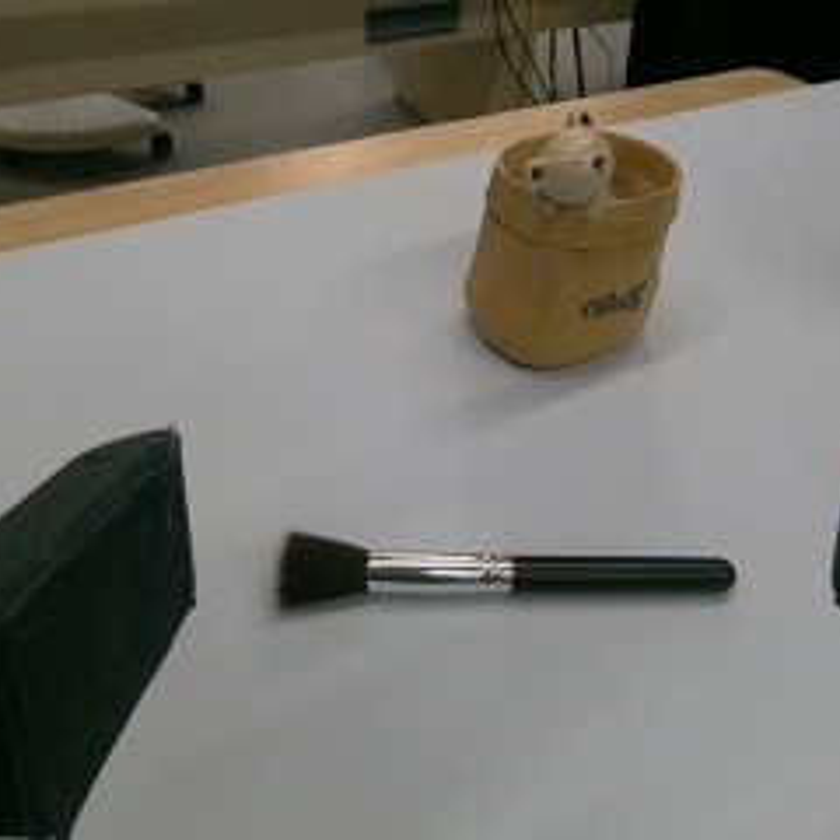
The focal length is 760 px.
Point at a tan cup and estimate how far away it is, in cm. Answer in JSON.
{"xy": [568, 264], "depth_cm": 29.5}
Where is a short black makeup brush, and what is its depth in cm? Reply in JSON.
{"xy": [505, 572], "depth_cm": 24.1}
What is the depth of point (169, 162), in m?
1.819
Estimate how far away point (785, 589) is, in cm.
25.1
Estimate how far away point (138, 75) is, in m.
1.333
